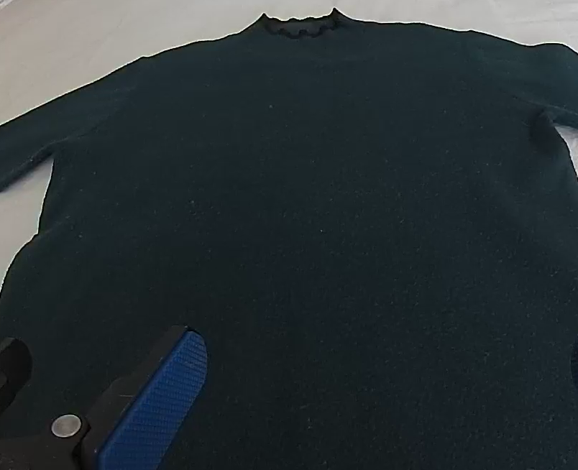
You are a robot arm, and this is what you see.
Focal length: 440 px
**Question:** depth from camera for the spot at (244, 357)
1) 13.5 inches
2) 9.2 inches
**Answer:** 1)

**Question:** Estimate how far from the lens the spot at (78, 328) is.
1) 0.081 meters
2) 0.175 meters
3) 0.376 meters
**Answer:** 3)

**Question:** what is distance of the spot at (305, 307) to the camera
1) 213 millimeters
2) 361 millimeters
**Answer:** 2)

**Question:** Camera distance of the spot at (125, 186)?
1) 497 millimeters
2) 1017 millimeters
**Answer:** 1)

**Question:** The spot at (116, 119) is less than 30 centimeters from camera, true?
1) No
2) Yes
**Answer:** 1)

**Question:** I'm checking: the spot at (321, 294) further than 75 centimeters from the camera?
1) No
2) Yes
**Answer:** 1)

